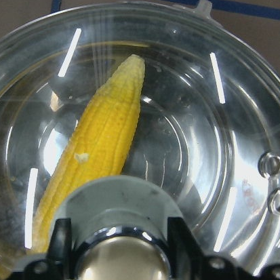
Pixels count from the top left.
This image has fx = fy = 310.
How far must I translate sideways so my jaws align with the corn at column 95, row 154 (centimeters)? left: 1.3
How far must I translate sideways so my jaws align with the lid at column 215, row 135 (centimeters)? right: 8.5
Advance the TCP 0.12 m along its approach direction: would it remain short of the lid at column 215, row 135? no
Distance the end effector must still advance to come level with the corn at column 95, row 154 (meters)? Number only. 0.070
